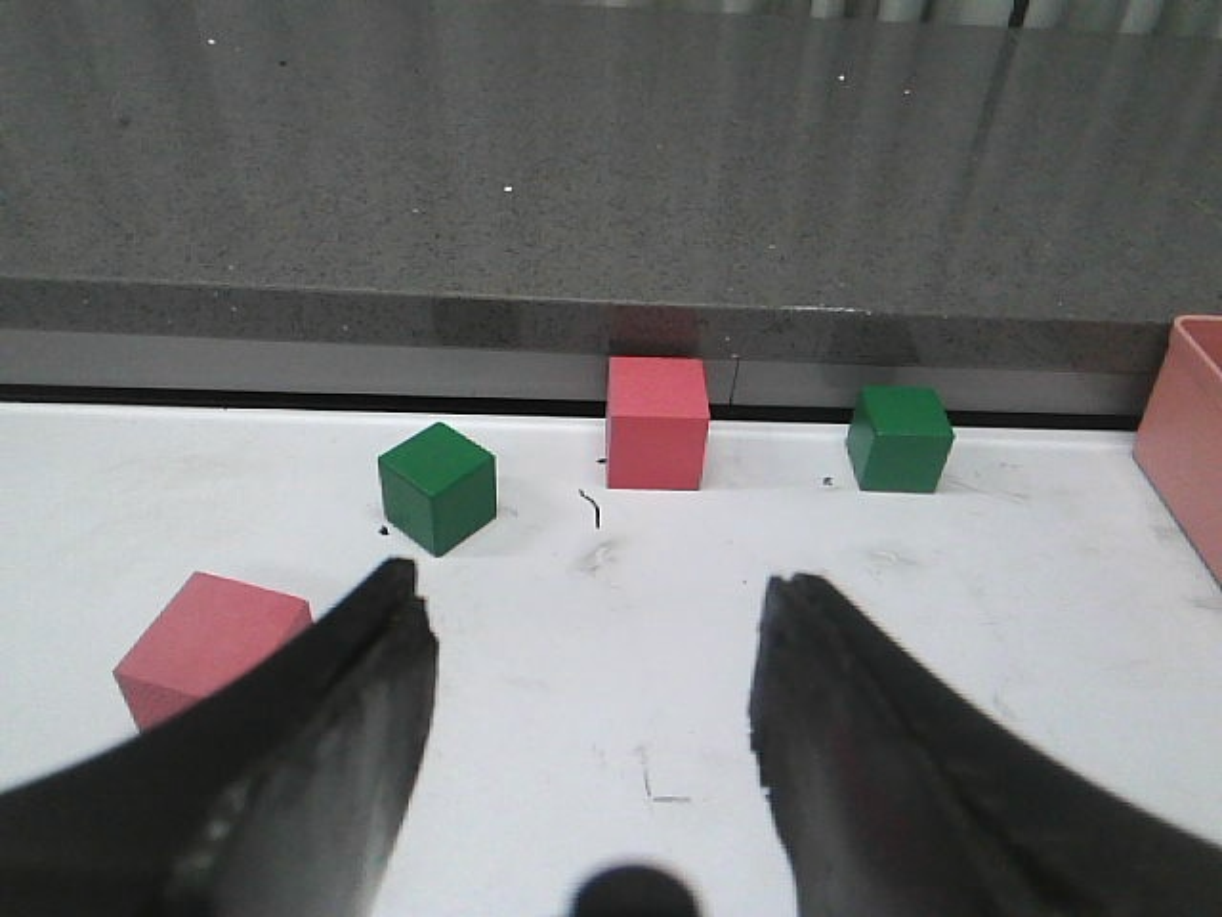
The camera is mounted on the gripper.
Do you think the green cube @ (440, 478) is narrow enough for the gripper fingers if they open to 100 millimeters? Answer yes or no.
Yes
Picture the camera frozen in place: which way must the pink cube @ (222, 625) move to reach the horizontal centre of the image?
right
Find the green cube @ (440, 478) in the image. Is the pink cube @ (222, 625) to the right or left of it?
left
Regarding the picture, is the green cube @ (440, 478) down or up from the pink cube @ (222, 625)?
up
